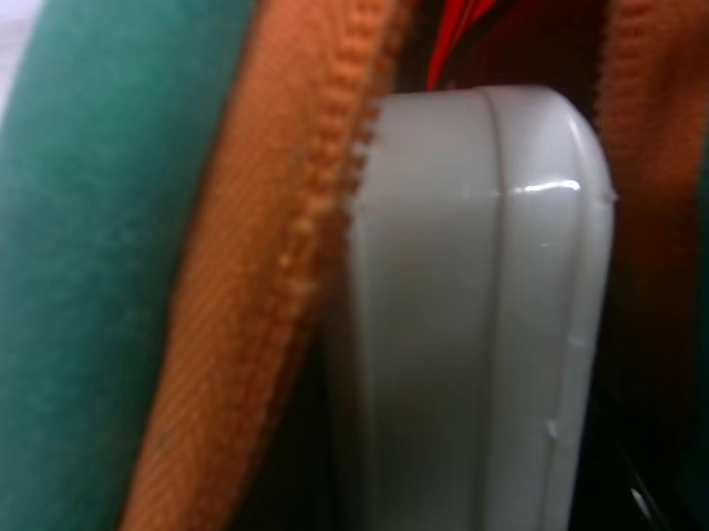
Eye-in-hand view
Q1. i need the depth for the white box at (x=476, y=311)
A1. Estimated at 5.8 cm.

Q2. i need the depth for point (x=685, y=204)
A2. The depth is 6.1 cm.

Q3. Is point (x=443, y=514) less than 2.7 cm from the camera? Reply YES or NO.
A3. NO

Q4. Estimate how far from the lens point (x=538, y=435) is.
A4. That's 6.1 cm.

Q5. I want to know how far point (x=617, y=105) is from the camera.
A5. The depth is 6.4 cm.

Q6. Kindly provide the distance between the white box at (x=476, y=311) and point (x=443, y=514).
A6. I'd say 3.1 cm.

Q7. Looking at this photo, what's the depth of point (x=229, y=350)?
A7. I'd estimate 4.9 cm.

